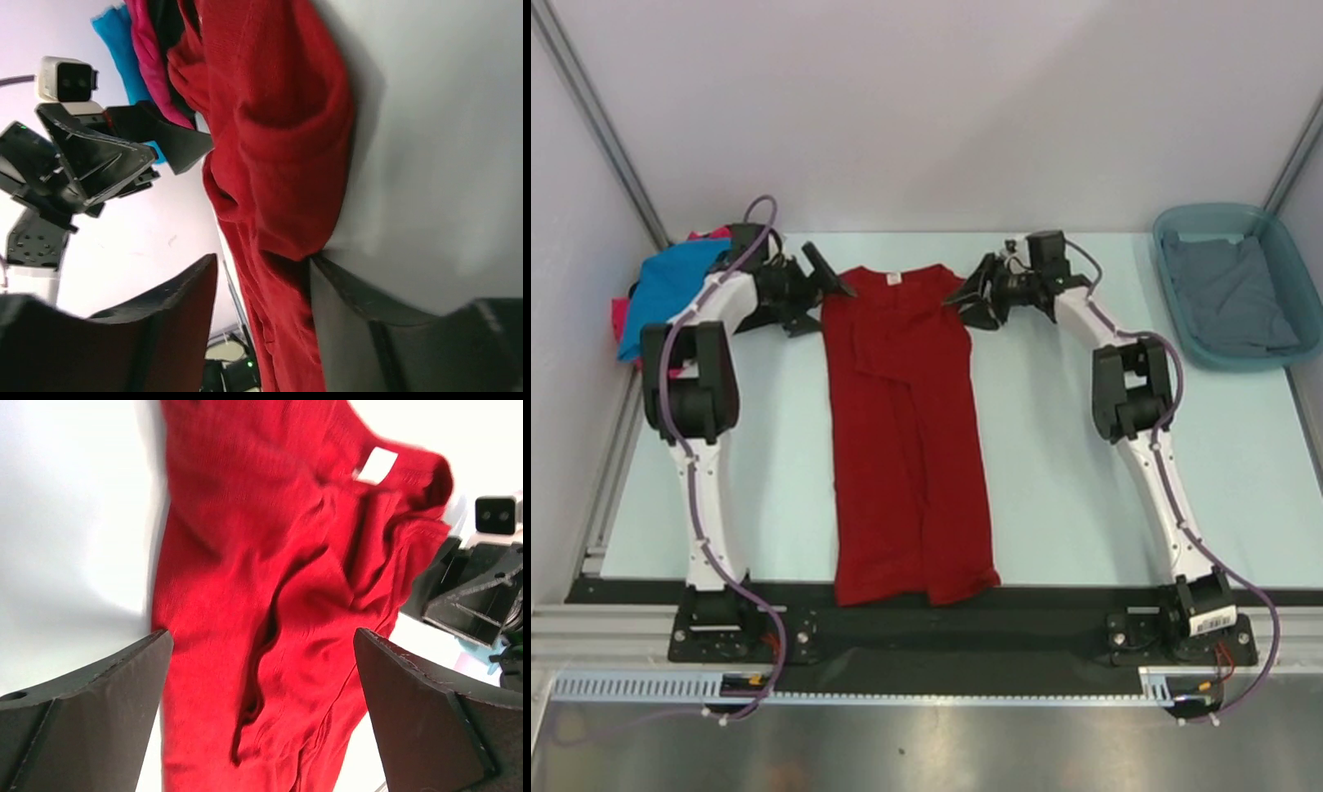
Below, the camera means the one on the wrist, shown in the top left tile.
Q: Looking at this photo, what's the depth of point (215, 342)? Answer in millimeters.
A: 686 mm.
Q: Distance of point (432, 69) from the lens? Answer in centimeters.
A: 6.8 cm.
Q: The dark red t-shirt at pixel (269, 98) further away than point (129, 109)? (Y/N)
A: N.
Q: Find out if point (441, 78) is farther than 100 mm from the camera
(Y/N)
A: N.
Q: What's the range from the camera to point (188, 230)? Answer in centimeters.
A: 85.3 cm.
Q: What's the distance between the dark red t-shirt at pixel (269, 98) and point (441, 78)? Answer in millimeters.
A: 60 mm.
